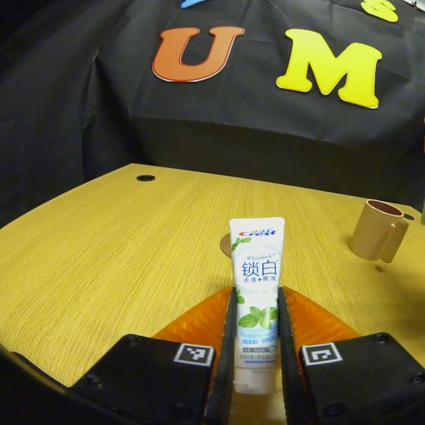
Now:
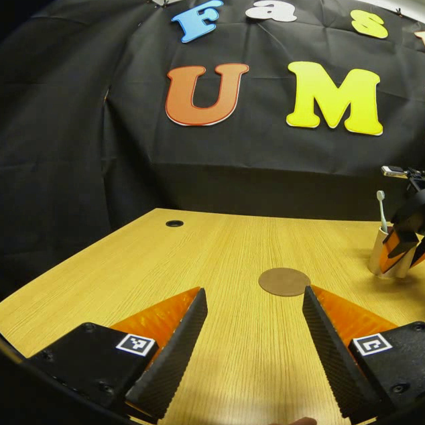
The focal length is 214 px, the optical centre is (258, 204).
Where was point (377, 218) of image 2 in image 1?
[363, 193]
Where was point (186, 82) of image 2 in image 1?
[178, 41]
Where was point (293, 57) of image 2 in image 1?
[292, 25]
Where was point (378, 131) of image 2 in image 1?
[373, 104]
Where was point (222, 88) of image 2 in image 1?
[213, 47]
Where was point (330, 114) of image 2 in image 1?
[323, 81]
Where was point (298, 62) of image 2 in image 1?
[297, 30]
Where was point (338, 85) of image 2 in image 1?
[336, 55]
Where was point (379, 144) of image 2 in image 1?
[372, 117]
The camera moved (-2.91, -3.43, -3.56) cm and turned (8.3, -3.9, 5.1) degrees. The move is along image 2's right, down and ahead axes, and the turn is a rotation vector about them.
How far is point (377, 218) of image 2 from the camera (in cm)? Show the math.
Same point in image 1: (363, 193)
Lens distortion: too large to triangulate
Estimated depth: about 70.1 cm
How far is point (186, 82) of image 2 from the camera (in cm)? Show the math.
Same point in image 1: (178, 41)
Lens distortion: too large to triangulate
Estimated depth: about 58.6 cm
